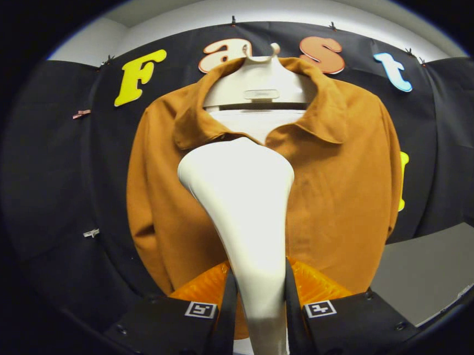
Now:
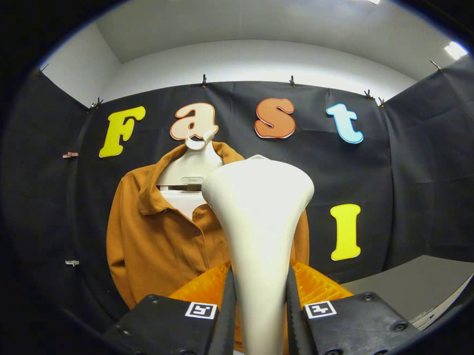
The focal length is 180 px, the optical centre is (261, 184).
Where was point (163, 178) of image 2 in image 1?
[212, 96]
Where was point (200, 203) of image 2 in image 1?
[278, 124]
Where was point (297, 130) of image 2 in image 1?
[346, 68]
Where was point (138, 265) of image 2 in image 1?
[174, 227]
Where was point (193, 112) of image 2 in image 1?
[225, 47]
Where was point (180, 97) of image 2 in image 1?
[207, 37]
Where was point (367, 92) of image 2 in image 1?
[408, 50]
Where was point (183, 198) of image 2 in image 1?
[248, 118]
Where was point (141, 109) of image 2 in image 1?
[161, 51]
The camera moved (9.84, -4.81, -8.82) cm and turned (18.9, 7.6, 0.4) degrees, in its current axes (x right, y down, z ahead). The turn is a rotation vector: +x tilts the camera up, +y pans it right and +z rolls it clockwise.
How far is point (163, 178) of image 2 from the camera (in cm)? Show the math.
In image 1: (212, 96)
Lens distortion: too large to triangulate
Depth ≈ 32.5 cm
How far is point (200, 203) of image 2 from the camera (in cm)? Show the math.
In image 1: (278, 124)
Lens distortion: too large to triangulate
Depth ≈ 30.4 cm
